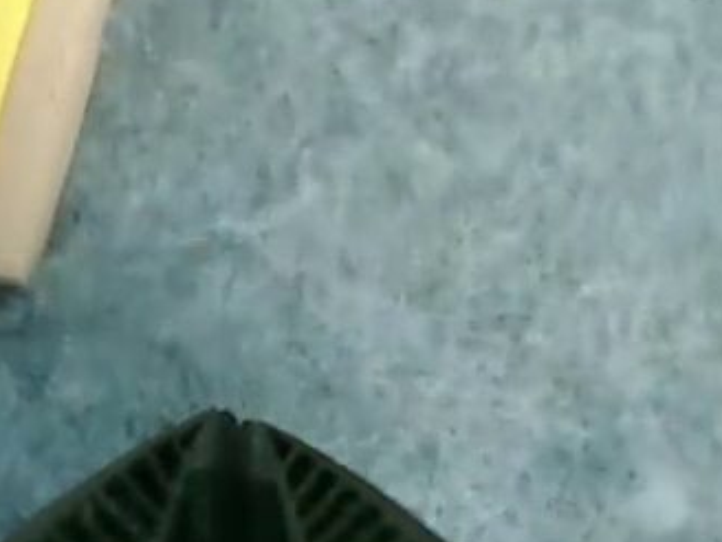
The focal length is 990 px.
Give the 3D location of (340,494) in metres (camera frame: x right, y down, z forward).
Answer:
(-0.002, 0.024, 0.109)

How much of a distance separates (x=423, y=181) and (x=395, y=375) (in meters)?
0.030

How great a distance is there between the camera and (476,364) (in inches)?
5.79

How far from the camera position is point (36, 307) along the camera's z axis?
5.65 inches

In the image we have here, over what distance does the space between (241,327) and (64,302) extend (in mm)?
26

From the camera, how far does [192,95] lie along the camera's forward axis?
0.152 m

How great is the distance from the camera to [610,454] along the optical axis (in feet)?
0.478

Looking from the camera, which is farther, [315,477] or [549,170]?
[549,170]

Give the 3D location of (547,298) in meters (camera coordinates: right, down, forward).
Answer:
(0.028, 0.004, 0.150)

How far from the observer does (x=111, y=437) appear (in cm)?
14.0

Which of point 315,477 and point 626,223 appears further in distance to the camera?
point 626,223

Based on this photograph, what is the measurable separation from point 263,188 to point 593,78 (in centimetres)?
5.5

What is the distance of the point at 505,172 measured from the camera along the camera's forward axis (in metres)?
0.154

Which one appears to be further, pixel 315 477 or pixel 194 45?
pixel 194 45

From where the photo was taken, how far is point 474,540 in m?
0.142

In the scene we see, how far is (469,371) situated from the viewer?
5.77 inches

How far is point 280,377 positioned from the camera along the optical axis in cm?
14.4

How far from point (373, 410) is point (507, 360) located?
0.84 inches

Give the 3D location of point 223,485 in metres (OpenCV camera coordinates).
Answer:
(-0.016, 0.025, 0.113)
